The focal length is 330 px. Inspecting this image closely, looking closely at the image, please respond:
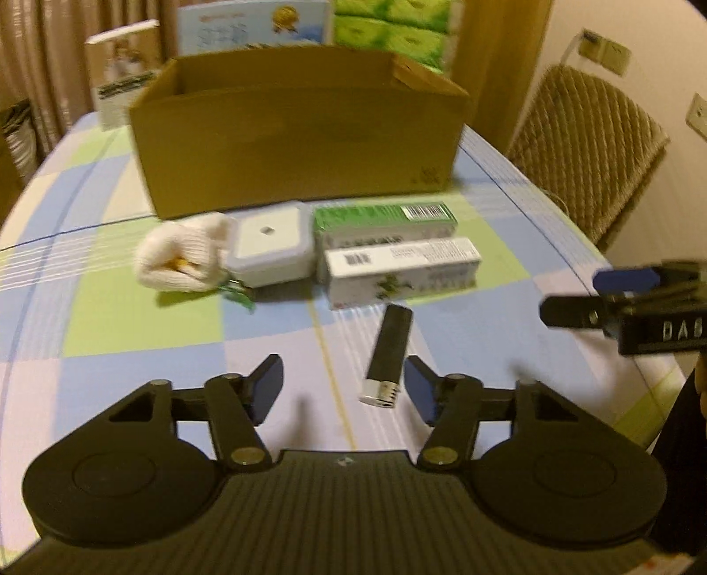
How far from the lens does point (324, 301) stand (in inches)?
10.20

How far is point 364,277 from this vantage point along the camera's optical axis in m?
0.235

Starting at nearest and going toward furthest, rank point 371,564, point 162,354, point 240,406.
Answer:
point 371,564
point 240,406
point 162,354

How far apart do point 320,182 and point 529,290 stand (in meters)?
0.237

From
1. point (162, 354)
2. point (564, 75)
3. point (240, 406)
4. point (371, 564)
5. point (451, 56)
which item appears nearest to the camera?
point (371, 564)

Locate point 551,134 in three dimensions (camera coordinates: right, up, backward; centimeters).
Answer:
(58.0, 41.6, -73.0)

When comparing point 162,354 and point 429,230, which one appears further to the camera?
point 429,230

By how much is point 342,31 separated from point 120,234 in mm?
626

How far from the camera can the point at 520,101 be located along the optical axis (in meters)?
0.849

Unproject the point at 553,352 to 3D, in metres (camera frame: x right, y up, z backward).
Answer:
(0.182, -0.062, -0.243)

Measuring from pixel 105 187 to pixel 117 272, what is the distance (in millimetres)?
175

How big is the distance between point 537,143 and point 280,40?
0.744 meters

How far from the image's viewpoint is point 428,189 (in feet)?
1.221

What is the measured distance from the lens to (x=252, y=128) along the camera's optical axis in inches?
10.24

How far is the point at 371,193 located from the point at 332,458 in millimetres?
326

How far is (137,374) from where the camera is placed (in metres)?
0.197

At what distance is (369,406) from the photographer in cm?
20.5

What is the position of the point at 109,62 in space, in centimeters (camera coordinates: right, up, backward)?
(-40.0, 37.4, -35.5)

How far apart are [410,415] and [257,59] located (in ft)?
1.514

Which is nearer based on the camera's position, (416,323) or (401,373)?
(401,373)

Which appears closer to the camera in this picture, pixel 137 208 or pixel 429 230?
pixel 429 230

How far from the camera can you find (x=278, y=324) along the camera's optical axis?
241mm

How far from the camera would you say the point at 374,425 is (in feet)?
0.642
